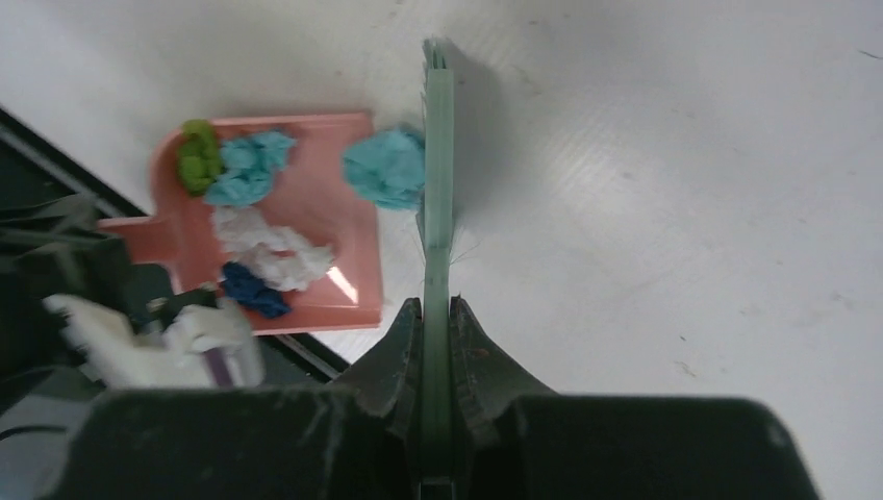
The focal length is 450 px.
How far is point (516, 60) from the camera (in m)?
0.241
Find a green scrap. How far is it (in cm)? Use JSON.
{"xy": [200, 166], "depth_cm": 26.3}
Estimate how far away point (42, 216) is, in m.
0.244
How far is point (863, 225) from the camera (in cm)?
24.0
